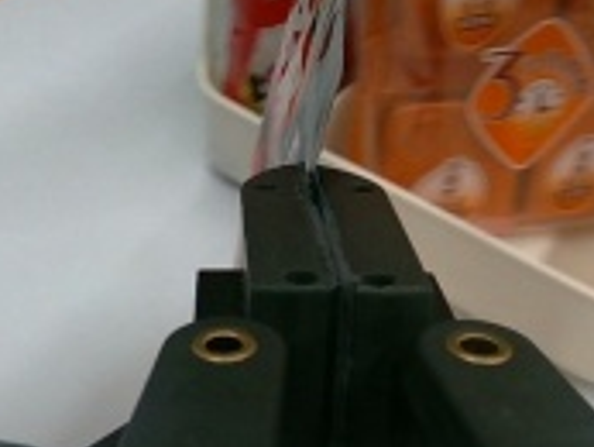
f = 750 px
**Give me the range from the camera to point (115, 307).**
Point (115, 307) lies at roughly 29.2 centimetres from the camera.

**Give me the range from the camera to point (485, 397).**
Point (485, 397) lies at roughly 7.0 centimetres from the camera.

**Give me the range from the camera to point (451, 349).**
Point (451, 349) lies at roughly 7.8 centimetres from the camera.

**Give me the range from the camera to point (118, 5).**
Point (118, 5) lies at roughly 45.1 centimetres from the camera.

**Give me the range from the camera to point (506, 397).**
Point (506, 397) lies at roughly 7.0 centimetres from the camera.

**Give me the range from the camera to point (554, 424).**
Point (554, 424) lies at roughly 6.6 centimetres from the camera.

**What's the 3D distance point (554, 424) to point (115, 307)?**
The distance from point (554, 424) to point (115, 307) is 24.6 centimetres.

